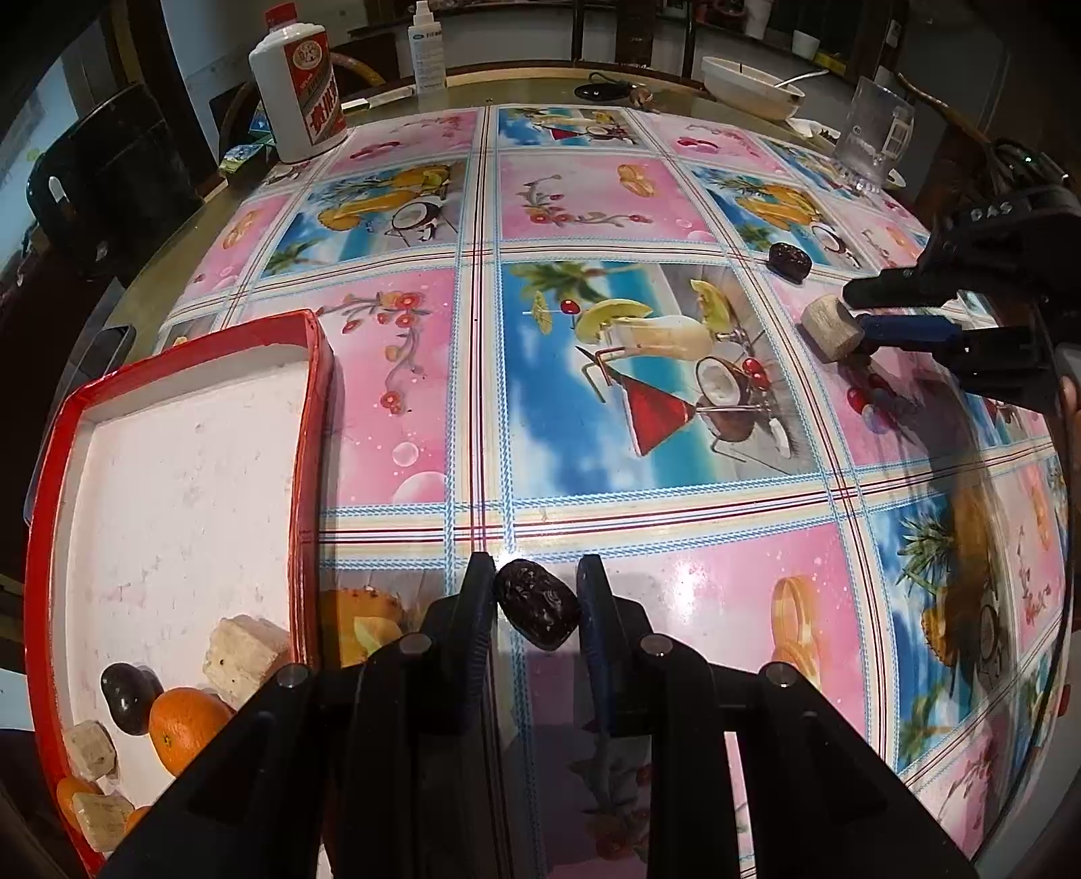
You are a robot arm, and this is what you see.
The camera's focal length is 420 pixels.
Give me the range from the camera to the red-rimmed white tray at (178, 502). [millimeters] 130 millimeters
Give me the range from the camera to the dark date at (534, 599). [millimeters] 112 millimeters
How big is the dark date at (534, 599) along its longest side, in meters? 0.028 meters
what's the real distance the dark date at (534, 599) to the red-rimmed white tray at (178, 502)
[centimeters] 15.7 centimeters
